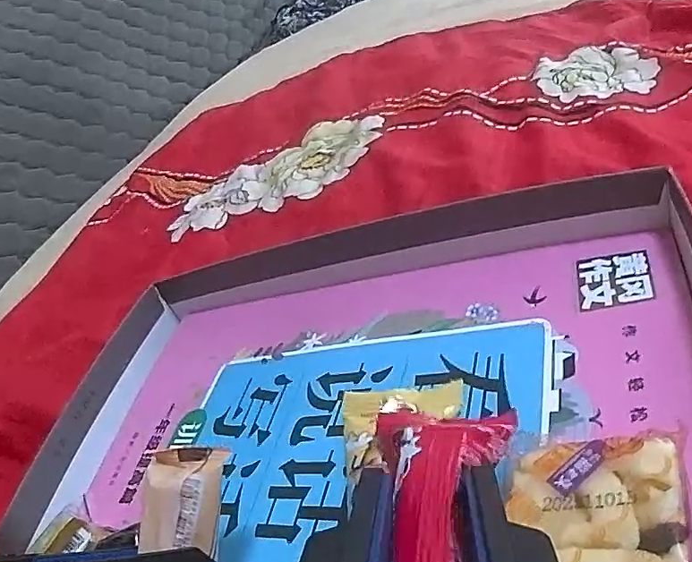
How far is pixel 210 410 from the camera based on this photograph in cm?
25.7

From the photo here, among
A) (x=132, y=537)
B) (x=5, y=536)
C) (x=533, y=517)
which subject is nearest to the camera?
(x=533, y=517)

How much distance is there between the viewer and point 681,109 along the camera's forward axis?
0.883 feet

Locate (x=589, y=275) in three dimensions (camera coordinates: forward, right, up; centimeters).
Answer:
(21.1, 10.0, 0.4)

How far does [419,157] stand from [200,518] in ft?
0.856

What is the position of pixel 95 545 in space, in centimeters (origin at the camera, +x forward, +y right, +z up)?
(19.3, -10.9, -10.5)

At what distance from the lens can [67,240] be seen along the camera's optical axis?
0.641 meters

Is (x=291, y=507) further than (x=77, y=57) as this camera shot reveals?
No

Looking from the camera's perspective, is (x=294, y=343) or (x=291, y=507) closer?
(x=291, y=507)

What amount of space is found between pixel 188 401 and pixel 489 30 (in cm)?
45.5

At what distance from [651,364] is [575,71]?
26.9 cm

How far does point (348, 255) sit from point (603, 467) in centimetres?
18.4

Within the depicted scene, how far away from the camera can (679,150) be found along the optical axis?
9.53 inches

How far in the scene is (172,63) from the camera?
38.84 inches

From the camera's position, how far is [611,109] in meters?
0.298

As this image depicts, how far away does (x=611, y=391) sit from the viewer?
0.164 m

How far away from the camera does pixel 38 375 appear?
0.348 meters
